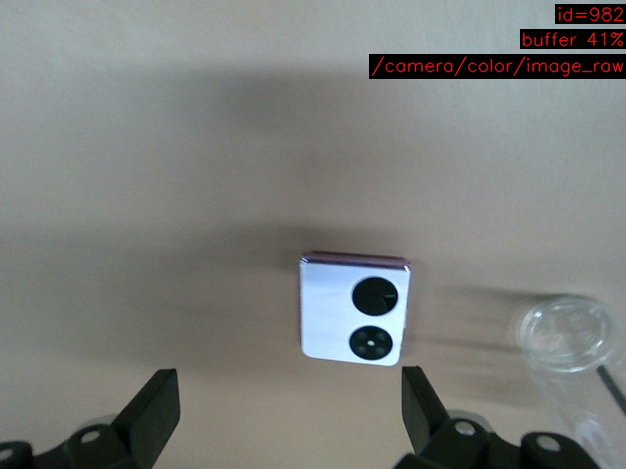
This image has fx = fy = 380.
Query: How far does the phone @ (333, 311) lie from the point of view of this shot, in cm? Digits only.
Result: 27.6
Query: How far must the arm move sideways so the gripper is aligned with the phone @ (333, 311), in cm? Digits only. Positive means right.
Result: 2.5
